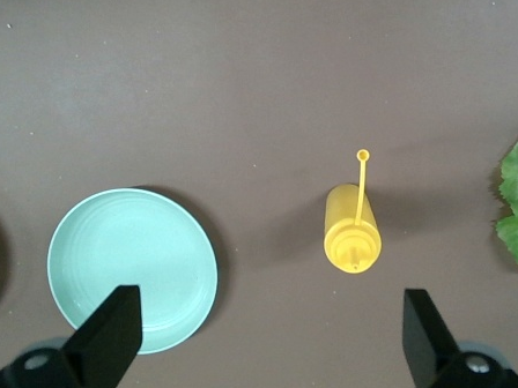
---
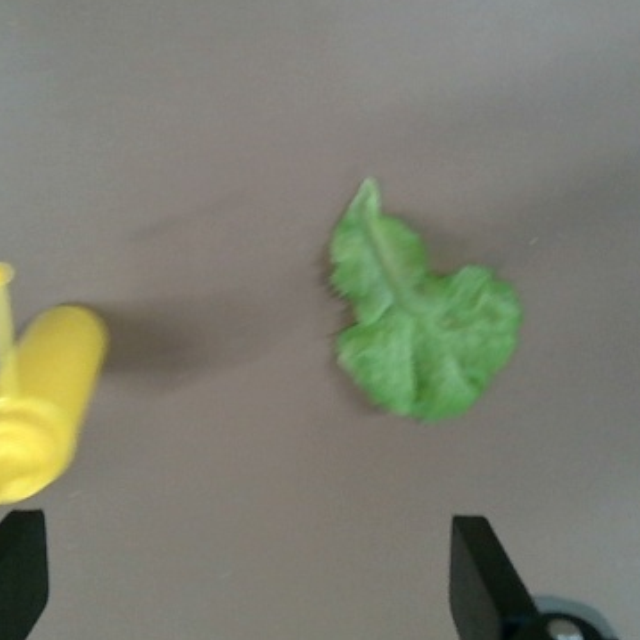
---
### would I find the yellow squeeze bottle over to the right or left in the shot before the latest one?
right

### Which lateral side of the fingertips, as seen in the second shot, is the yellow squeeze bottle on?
left

